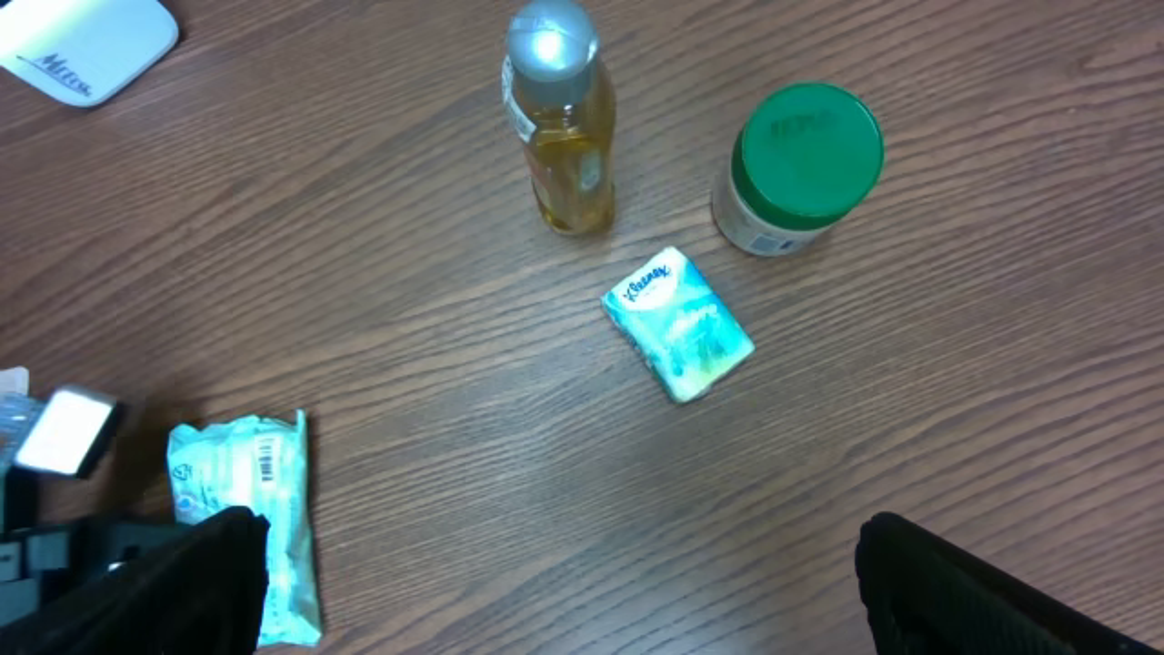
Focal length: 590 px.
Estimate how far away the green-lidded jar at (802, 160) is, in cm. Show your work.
Physical span ≈ 9.3 cm
Edge pixels: (726, 237), (861, 102)
Apparent span = √((861 − 726)² + (237 − 102)²) = 191 px
Distance from the camera = focal length × physical span ÷ apparent span = 590 × 9.3 ÷ 191 = 28.7 cm
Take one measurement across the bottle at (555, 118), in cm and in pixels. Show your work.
Physical span ≈ 4.1 cm
Edge pixels: (516, 130), (613, 102)
Apparent span = √((613 − 516)² + (130 − 102)²) = 101 px
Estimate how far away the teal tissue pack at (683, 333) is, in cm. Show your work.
Physical span ≈ 7.2 cm
Edge pixels: (637, 271), (717, 377)
Apparent span = √((717 − 637)² + (377 − 271)²) = 133 px
Distance from the camera = focal length × physical span ÷ apparent span = 590 × 7.2 ÷ 133 = 31.9 cm
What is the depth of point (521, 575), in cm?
33.7
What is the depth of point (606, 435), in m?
0.343
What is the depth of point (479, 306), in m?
0.356
